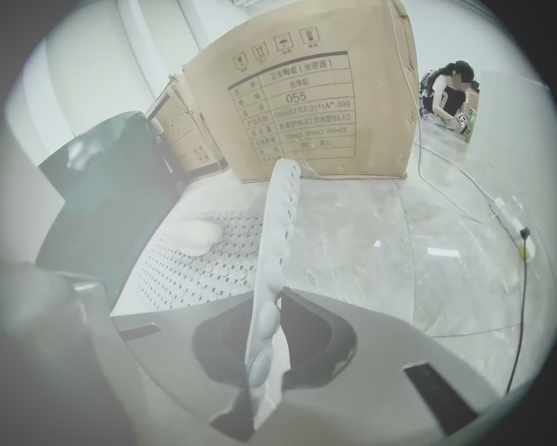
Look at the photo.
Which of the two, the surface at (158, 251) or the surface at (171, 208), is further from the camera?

the surface at (171, 208)

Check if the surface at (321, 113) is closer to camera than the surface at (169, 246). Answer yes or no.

yes

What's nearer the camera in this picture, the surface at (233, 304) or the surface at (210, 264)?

the surface at (233, 304)

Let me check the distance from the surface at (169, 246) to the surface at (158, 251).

~2.6 inches

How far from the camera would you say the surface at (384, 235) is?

~8.3 inches

